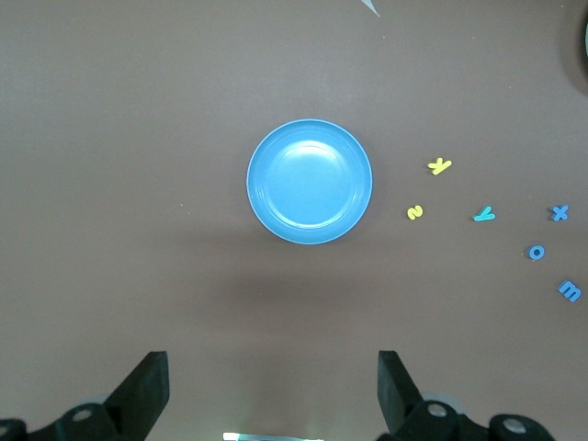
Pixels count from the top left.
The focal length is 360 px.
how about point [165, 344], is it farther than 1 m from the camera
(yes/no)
no
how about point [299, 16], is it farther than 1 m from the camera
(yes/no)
no
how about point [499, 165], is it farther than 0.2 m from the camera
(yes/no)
yes
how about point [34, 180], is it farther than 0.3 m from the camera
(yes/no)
yes
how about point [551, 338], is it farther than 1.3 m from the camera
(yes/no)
no
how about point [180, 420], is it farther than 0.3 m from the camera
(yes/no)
yes
